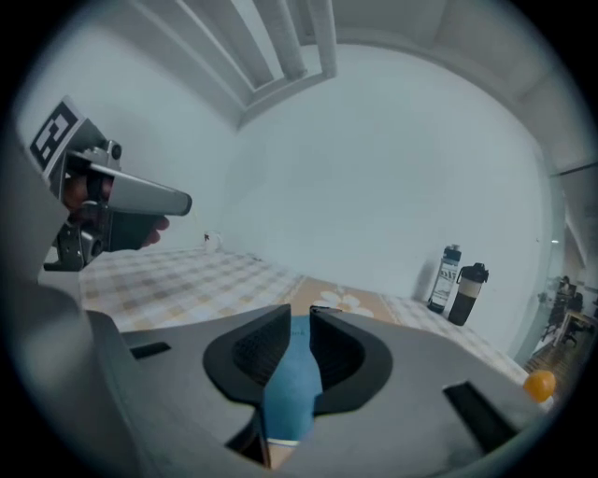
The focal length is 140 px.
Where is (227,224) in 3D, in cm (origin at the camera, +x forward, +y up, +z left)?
(69.5, 6.1, 38.0)

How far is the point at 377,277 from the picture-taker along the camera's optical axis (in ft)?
1.712

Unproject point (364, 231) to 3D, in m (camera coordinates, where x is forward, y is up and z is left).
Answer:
(0.533, 0.020, -0.261)

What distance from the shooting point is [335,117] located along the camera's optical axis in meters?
0.546

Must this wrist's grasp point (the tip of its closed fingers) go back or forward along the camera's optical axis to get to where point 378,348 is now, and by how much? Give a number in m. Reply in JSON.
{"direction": "back", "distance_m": 0.061}

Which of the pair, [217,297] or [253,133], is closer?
[217,297]

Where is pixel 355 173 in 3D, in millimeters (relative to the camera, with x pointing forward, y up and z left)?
(535, 262, -233)

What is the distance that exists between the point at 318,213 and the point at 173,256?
0.604 metres

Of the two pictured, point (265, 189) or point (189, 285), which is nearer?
point (189, 285)

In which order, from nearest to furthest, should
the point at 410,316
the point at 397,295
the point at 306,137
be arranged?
the point at 410,316 < the point at 397,295 < the point at 306,137

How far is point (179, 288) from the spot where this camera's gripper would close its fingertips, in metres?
0.345

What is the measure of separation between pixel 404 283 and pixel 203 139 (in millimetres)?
1115

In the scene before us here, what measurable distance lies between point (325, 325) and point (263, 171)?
698 millimetres

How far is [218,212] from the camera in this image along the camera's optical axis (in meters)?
0.716

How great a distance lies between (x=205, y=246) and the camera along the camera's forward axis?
598mm

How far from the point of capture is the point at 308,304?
365 millimetres

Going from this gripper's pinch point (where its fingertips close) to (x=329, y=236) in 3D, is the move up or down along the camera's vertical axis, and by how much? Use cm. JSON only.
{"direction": "up", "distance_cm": 5.0}

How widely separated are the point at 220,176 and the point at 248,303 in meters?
0.690

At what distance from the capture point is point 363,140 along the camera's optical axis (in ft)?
1.706

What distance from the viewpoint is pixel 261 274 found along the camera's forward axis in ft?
1.661

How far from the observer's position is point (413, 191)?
1.569 ft

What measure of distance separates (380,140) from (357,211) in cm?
35.0

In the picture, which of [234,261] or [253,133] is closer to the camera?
[234,261]

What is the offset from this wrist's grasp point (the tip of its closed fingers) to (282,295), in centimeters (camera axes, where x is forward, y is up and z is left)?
(28.2, -12.0, 4.2)

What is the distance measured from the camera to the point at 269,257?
25.05 inches

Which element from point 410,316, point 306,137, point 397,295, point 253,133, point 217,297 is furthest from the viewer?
point 253,133

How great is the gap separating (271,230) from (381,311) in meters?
0.533
